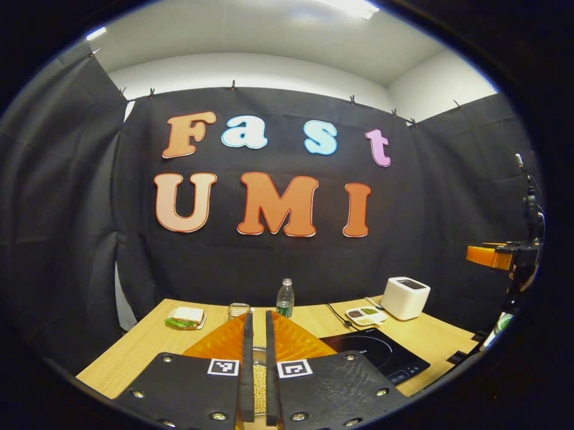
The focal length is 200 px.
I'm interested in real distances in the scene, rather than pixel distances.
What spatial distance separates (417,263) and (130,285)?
1669mm

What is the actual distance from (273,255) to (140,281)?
0.723m

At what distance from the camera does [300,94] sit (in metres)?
0.869

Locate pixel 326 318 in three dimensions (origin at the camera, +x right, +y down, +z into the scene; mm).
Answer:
(178, 475, 667)

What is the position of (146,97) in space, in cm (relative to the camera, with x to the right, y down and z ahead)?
(-78.2, -81.8, 69.0)

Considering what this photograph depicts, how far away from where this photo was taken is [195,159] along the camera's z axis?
79.4cm

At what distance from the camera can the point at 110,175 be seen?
636 millimetres

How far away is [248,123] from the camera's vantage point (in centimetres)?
84.7

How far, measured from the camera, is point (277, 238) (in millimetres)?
865

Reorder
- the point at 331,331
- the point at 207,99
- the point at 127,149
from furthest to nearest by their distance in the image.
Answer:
the point at 207,99
the point at 127,149
the point at 331,331

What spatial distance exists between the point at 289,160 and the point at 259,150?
0.153 metres

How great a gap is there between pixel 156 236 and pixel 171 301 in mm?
365

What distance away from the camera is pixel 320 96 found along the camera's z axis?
874mm

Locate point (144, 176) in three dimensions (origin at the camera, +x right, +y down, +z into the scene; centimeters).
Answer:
(-69.2, -22.7, 73.8)

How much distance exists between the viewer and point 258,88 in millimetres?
832

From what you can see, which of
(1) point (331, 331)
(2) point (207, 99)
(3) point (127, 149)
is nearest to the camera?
(1) point (331, 331)

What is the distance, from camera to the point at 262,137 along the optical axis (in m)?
0.862

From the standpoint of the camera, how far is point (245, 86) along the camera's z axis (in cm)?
83.1

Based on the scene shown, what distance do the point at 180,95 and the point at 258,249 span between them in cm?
105.5

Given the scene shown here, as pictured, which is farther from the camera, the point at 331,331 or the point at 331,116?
the point at 331,116

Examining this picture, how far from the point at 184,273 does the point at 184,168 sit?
0.587m

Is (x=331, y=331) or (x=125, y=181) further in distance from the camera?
(x=125, y=181)
